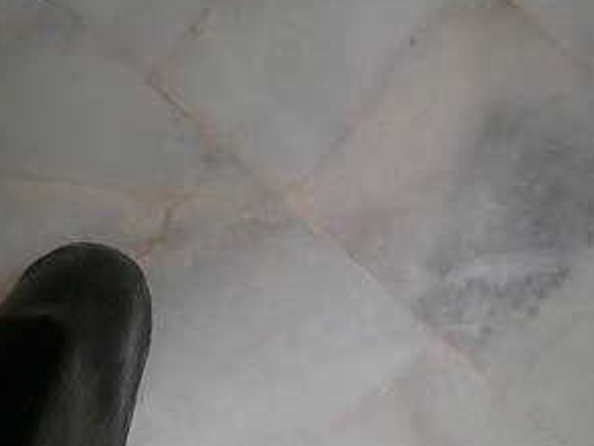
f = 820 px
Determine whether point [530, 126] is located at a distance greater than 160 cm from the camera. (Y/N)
N
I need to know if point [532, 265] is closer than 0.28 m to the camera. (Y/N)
N
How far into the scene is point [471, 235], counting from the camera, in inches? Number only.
25.8
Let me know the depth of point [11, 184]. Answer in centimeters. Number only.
60.8
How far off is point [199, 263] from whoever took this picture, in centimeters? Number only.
62.9
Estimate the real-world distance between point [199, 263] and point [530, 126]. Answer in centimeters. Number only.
28.9
